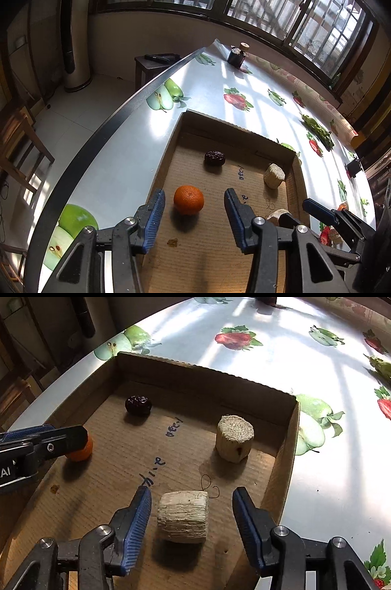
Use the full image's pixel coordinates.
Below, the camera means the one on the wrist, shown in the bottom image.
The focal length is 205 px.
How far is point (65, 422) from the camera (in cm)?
18.3
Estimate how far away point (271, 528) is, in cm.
7.7
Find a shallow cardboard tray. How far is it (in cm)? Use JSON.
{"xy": [287, 441], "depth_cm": 15.1}
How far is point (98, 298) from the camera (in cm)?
131.2
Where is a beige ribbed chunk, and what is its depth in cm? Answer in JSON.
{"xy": [183, 521], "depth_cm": 11.4}
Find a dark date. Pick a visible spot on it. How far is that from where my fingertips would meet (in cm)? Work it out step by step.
Where the fingertips would meet: at (192, 494), depth ≈ 12.9 cm
Dark date: at (138, 405), depth ≈ 19.0 cm
Ahead = object depth - fingertip depth = 19.0 - 12.9 = 6.1 cm
Right of the fingertips ≈ -5.1 cm
Down from the fingertips ≈ -6.7 cm
Straight-line distance = √(ahead² + right² + down²) = √(6.1² + (-5.1)² + (-6.7)²) = 10.4 cm
